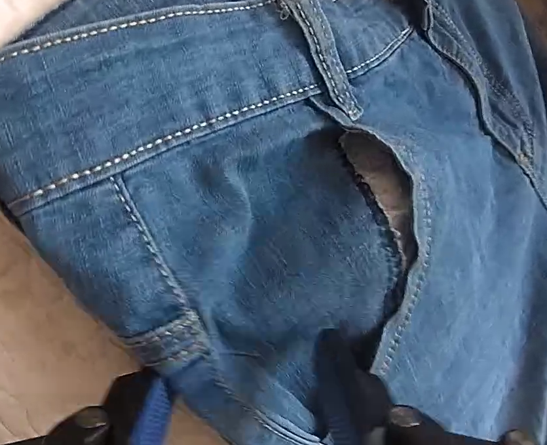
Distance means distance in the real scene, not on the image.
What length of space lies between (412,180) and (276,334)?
78 mm

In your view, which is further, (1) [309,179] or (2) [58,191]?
(1) [309,179]

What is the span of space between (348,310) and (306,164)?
5.2 centimetres

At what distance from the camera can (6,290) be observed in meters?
0.115

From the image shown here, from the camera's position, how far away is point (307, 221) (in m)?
0.132

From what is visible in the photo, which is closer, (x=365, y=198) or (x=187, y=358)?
(x=187, y=358)

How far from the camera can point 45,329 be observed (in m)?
0.123

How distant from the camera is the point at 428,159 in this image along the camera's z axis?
0.163 meters

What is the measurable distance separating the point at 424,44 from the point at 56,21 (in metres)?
0.180

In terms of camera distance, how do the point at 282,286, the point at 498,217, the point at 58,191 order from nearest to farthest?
the point at 58,191 → the point at 282,286 → the point at 498,217

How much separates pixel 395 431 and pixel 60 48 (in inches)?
4.83

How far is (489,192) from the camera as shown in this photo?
8.43 inches

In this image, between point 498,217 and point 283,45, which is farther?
point 498,217

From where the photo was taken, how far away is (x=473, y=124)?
21.4 cm

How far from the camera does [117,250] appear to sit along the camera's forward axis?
9.8cm

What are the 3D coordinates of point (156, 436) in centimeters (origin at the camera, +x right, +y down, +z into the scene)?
(-2.7, 5.0, 8.2)

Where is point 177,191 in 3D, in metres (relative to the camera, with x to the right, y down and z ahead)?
(-0.027, -0.009, 0.111)

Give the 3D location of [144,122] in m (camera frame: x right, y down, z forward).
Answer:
(-0.036, -0.028, 0.106)

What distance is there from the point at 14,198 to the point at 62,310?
54mm

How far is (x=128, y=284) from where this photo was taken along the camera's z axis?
0.099 m

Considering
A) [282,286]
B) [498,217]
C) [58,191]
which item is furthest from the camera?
[498,217]

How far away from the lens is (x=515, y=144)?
0.237m
